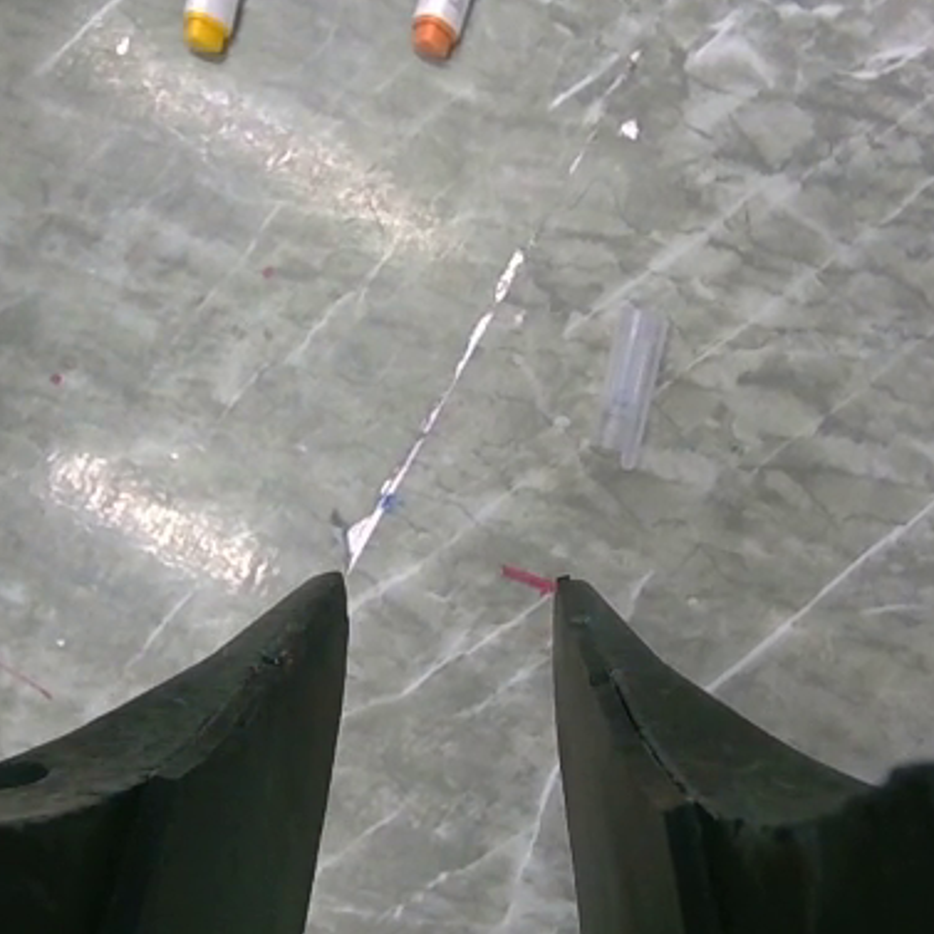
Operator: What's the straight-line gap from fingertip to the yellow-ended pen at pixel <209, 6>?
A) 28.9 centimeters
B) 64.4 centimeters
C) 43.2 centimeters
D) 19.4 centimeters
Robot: D
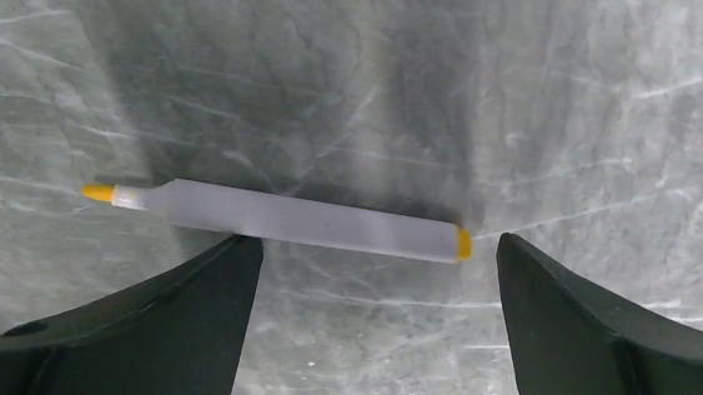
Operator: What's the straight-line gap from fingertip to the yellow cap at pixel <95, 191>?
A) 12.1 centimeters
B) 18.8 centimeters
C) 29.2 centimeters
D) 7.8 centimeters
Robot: D
